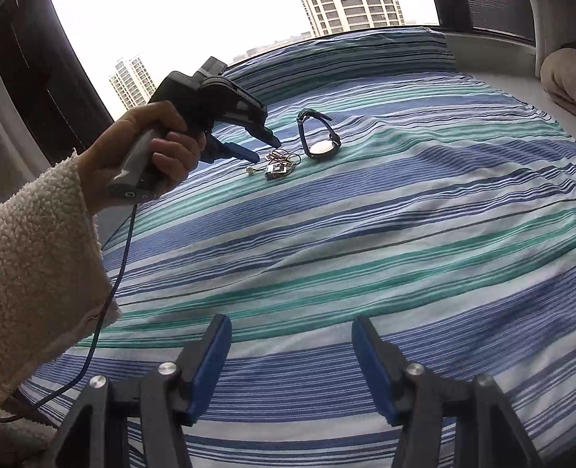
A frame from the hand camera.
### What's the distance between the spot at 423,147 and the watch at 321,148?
0.139 meters

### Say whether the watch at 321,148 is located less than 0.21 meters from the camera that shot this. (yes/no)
no

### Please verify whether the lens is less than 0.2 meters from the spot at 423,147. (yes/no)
no

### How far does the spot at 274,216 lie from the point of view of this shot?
0.280 meters

